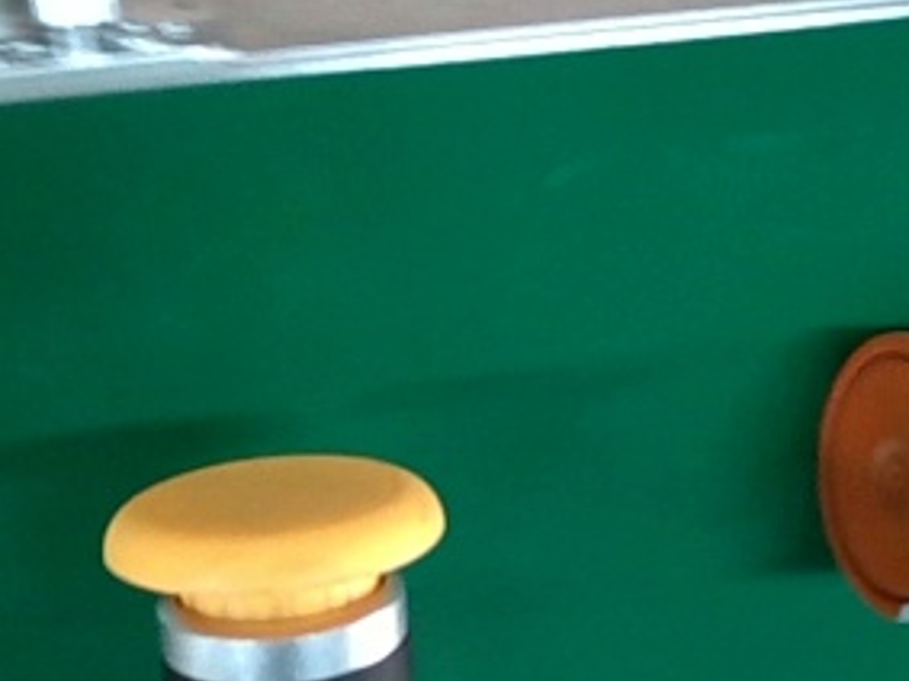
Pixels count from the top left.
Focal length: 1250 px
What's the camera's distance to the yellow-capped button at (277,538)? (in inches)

5 in

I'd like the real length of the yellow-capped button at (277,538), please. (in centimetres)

4 cm

